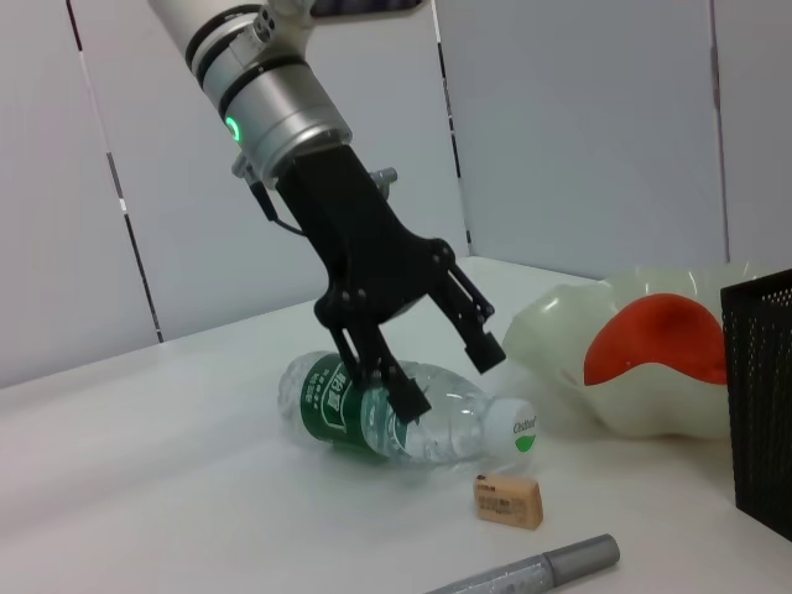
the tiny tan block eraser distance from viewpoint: 37.1 centimeters
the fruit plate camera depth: 40.3 centimeters
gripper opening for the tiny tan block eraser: 3.4 centimeters
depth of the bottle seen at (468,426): 41.9 centimeters
